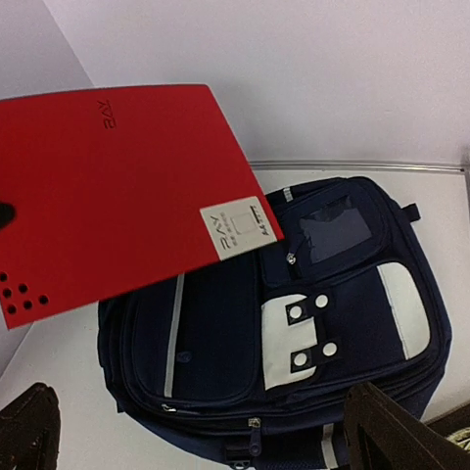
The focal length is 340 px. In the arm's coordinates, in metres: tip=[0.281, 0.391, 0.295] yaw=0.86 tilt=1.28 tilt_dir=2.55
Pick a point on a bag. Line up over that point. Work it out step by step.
Bag: at (235, 357)
Where the gripper would land: (308, 465)
Gap right in the image: about -0.063 m
Gap up in the image: about 0.125 m
Image right, in the arm's axes = (cos(yaw), sin(yaw)) = (cos(0.86), sin(0.86)) = (0.652, 0.758)
Image up, in the arm's axes = (-sin(yaw), cos(yaw)) = (-0.758, 0.652)
Move = gap right * image right + gap up * image up = -0.063 * (0.652, 0.758) + 0.125 * (-0.758, 0.652) = (-0.136, 0.034) m
Goal = tip + move = (0.281, 0.391) + (-0.136, 0.034) = (0.145, 0.425) m
Distance to move = sqrt((-0.136)^2 + 0.034^2) = 0.140 m
Already lined up (within 0.02 m)? 0.140 >= 0.02, so no
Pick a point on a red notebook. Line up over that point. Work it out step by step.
Red notebook: at (130, 186)
Where the gripper would land: (308, 465)
Gap right in the image: about -0.108 m
Gap up in the image: about 0.238 m
Image right, in the arm's axes = (cos(yaw), sin(yaw)) = (cos(0.86), sin(0.86)) = (0.652, 0.758)
Image up, in the arm's axes = (-sin(yaw), cos(yaw)) = (-0.758, 0.652)
Move = gap right * image right + gap up * image up = -0.108 * (0.652, 0.758) + 0.238 * (-0.758, 0.652) = (-0.251, 0.073) m
Goal = tip + move = (0.281, 0.391) + (-0.251, 0.073) = (0.030, 0.464) m
Distance to move = sqrt((-0.251)^2 + 0.073^2) = 0.261 m
Already lined up (within 0.02 m)? 0.261 >= 0.02, so no
